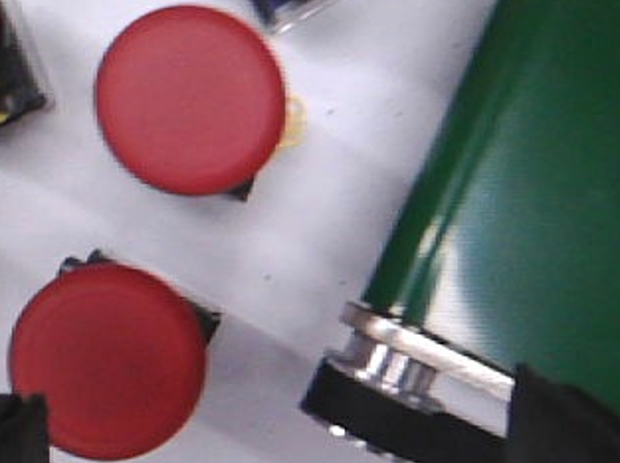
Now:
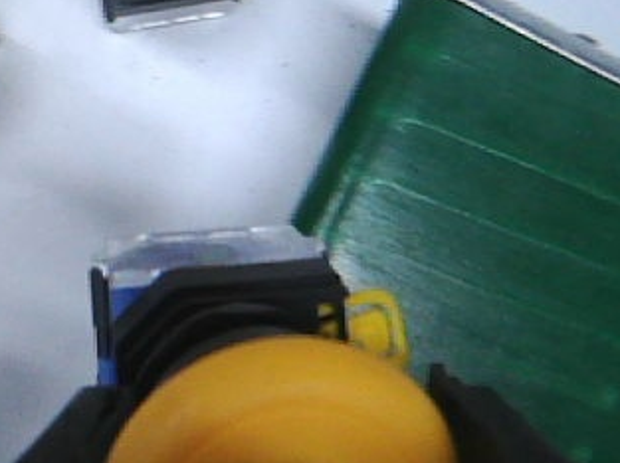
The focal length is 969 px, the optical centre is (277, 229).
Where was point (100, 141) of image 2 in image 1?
out of view
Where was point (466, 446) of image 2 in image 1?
on the gripper
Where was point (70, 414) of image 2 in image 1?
on the gripper
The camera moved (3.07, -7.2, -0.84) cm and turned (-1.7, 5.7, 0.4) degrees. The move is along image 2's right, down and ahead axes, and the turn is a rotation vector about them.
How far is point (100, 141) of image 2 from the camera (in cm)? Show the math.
Match in image 1: out of view, so can't triangulate
Depth ~ 27.4 cm
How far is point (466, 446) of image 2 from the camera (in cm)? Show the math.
Match in image 1: it moves with the camera, so can't triangulate
Depth ~ 10.9 cm
